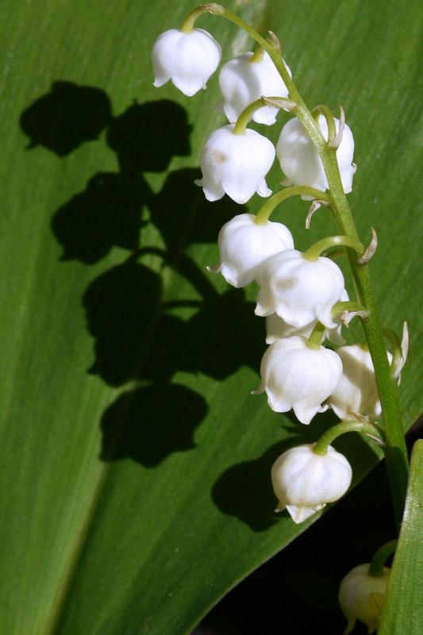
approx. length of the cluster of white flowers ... 4.6 cm
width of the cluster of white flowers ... 1.5 cm
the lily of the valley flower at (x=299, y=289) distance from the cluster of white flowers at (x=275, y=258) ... 0.4 cm
